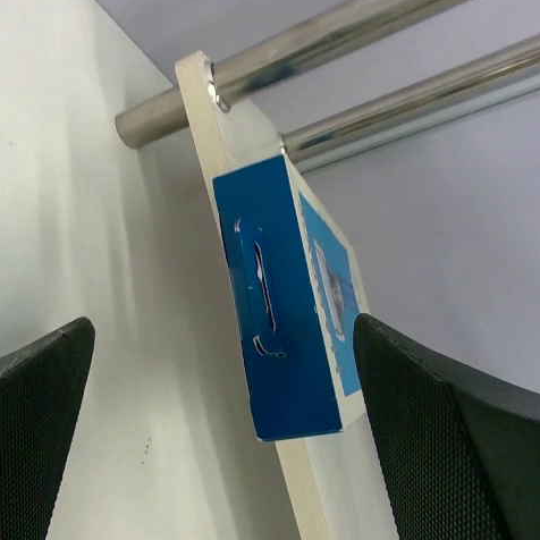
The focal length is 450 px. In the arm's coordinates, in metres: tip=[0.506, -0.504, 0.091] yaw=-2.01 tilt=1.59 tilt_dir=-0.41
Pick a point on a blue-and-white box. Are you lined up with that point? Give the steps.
Blue-and-white box: at (293, 267)
Where the gripper would land if it went straight down: (52, 371)
Offset right in the image ~ 0.019 m
Offset up in the image ~ 0.032 m
Image right, in the arm's axes = (cos(yaw), sin(yaw)) = (cos(-2.01), sin(-2.01)) = (-0.425, -0.905)
Image up, in the arm's axes = (-sin(yaw), cos(yaw)) = (0.905, -0.425)
Move = offset right * image right + offset up * image up = 0.019 * (-0.425, -0.905) + 0.032 * (0.905, -0.425) = (0.021, -0.031) m
Goal = tip + move = (0.506, -0.504) + (0.021, -0.031) = (0.527, -0.535) m
Distance to move = sqrt(0.021**2 + (-0.031)**2) = 0.037 m
Lined up (within 0.02 m)? 0.037 >= 0.02, so no
